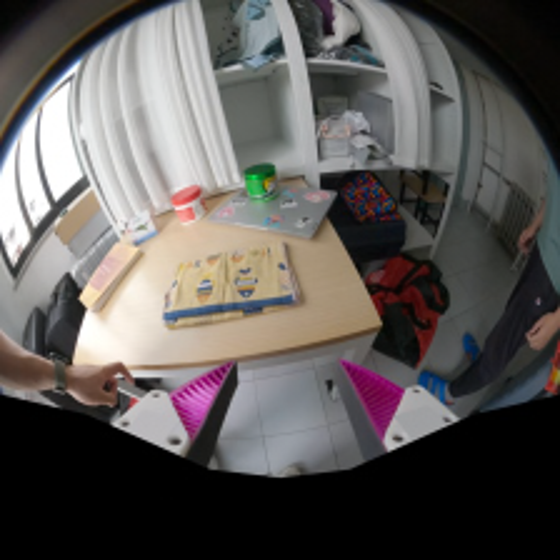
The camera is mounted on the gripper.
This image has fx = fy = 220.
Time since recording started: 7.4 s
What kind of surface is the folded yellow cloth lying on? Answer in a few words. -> A light wooden table
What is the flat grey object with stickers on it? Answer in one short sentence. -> It is a closed laptop.
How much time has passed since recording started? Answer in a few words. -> 7.4 seconds
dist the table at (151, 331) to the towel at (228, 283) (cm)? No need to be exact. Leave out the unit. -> 18
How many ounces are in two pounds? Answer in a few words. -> 32 ounces
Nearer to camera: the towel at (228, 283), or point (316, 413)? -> towel at (228, 283)
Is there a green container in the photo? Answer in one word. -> Yes
